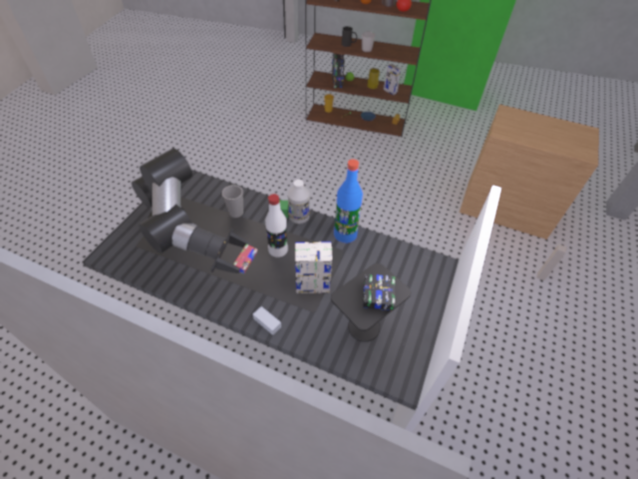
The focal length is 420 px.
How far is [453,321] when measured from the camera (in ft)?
3.034

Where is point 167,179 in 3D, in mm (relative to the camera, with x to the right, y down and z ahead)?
(-390, -156, 1085)

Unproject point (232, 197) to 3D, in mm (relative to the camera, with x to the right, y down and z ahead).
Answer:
(-289, -142, 1409)

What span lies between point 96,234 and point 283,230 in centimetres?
162.7

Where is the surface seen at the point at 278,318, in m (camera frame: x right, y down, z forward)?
(-0.113, 0.222, 1.178)

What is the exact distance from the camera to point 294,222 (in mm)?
1408

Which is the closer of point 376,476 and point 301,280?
point 376,476

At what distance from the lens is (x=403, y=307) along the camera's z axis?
1.210 meters

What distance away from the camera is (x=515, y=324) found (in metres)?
2.069

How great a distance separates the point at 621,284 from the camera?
2236mm

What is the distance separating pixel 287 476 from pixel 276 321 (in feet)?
1.211

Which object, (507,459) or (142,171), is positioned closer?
(142,171)

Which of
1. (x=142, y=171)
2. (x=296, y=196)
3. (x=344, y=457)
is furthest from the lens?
(x=296, y=196)

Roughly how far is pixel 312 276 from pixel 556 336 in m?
1.499

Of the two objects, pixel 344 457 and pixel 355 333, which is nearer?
pixel 344 457

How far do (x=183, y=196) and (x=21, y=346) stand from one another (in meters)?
1.198

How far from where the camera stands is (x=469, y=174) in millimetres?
2776

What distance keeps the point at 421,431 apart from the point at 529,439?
44.7 centimetres

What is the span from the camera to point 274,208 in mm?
1168

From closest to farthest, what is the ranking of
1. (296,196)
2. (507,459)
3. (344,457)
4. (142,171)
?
1. (344,457)
2. (142,171)
3. (296,196)
4. (507,459)

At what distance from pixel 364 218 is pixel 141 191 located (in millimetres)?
1507

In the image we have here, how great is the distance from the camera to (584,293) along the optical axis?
219.5 cm

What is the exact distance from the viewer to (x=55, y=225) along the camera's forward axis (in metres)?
2.412
